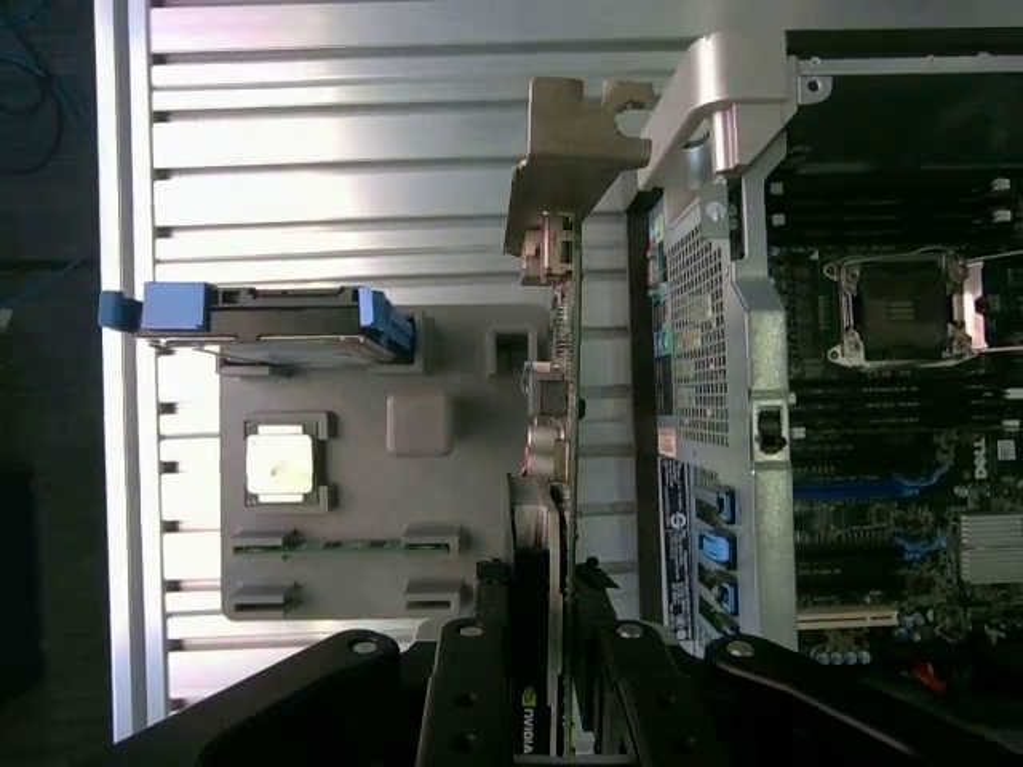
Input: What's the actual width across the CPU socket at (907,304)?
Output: About 3.4 inches across.
